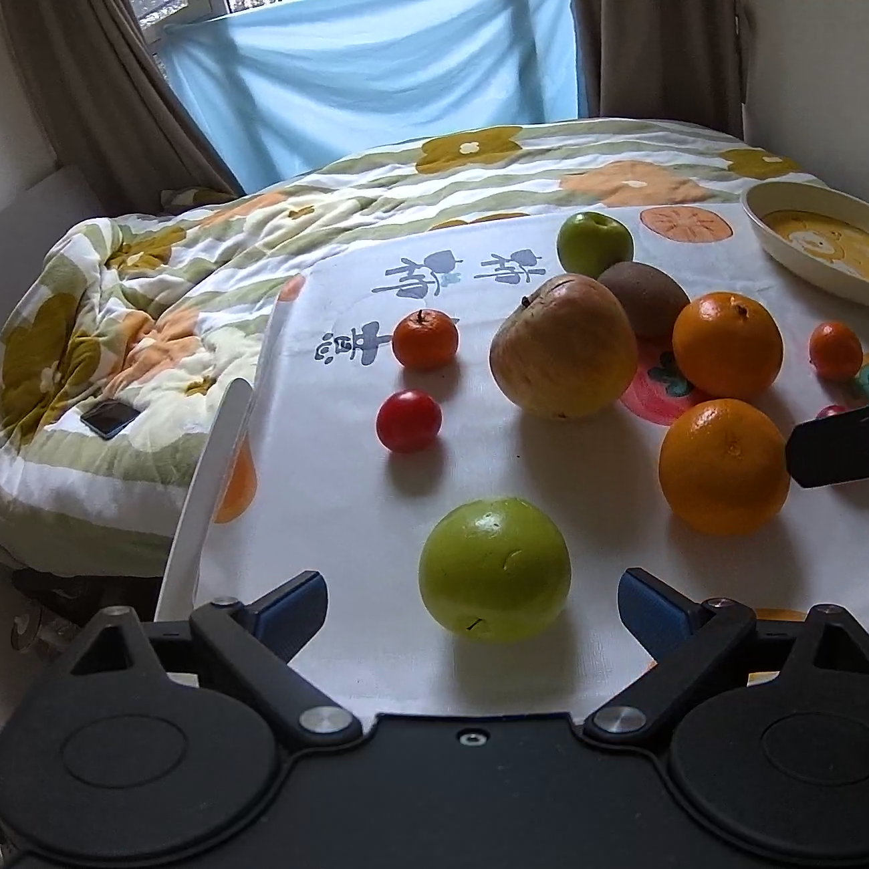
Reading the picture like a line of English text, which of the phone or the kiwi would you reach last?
the kiwi
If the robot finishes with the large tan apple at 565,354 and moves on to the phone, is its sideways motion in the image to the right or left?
left
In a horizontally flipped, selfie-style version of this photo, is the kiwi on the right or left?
left
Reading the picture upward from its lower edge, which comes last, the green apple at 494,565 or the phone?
the phone
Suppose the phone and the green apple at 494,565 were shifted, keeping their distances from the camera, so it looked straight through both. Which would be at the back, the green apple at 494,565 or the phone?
the phone
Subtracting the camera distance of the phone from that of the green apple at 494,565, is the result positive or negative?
negative
